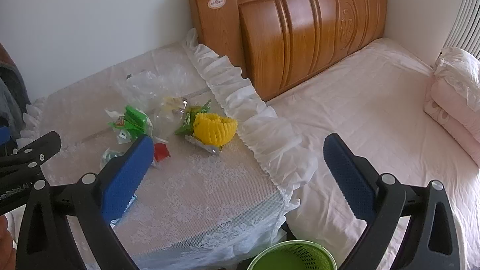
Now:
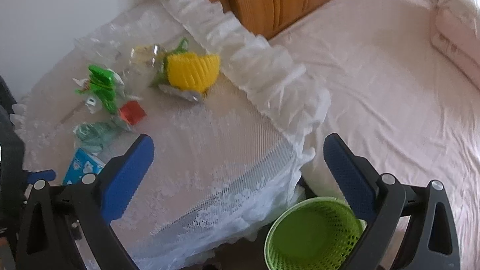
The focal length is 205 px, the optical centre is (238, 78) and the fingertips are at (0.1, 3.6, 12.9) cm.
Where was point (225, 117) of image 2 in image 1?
[234, 169]
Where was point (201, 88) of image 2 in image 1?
[219, 145]
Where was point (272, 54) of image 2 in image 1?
[278, 125]
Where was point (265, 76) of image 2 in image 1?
[270, 142]
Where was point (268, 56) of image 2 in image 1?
[275, 126]
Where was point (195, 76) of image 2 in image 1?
[218, 135]
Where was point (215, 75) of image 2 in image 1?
[232, 136]
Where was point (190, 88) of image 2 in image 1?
[212, 144]
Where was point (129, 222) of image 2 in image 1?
[143, 237]
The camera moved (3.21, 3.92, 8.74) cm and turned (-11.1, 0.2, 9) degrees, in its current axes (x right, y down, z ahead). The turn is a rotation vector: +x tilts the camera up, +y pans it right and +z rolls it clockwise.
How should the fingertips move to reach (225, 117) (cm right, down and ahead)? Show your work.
Same point in image 1: (234, 169)
Lens distortion: too large to triangulate
Depth by eye ≈ 29.0 cm
Right of the camera = (x - centre x) × depth / focal length = (225 - 238) × 29.0 / 205 = -1.8 cm
Down from the camera = (y - centre y) × depth / focal length = (117 - 78) × 29.0 / 205 = 5.5 cm
Offset = (right, down, depth) - fingertips = (-1.8, 5.5, 29.0) - (0.1, 3.6, 12.9) = (-1.9, 1.9, 16.1) cm
Between the fingers? no
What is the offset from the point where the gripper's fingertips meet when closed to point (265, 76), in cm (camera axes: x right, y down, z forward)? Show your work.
Same point in image 1: (270, 142)
Lens distortion: too large to triangulate
Depth by eye ≈ 30.7 cm
Right of the camera ≈ 4.2 cm
Down from the camera ≈ -0.3 cm
Offset = (right, down, depth) - fingertips = (4.2, -0.3, 30.7) - (0.1, 3.6, 12.9) = (4.1, -3.9, 17.8) cm
Between the fingers? no
